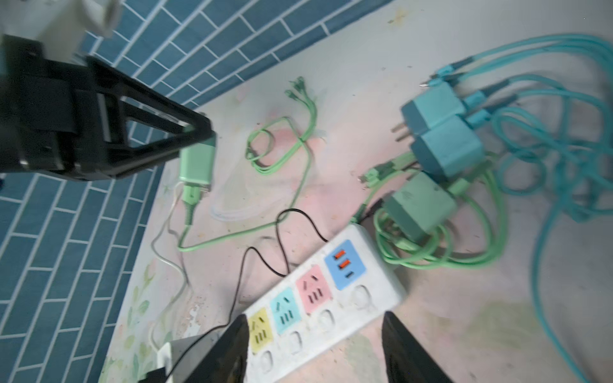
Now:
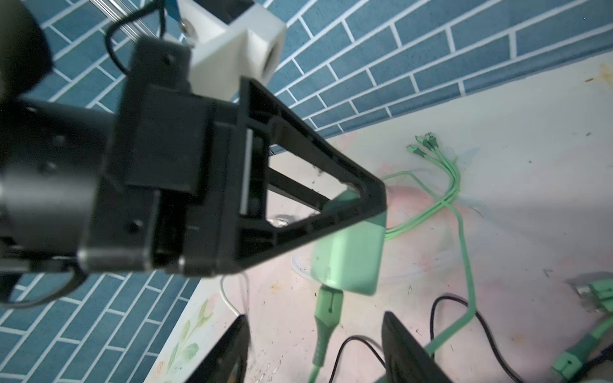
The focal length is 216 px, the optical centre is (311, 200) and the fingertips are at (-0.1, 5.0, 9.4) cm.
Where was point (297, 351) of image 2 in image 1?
[220, 274]
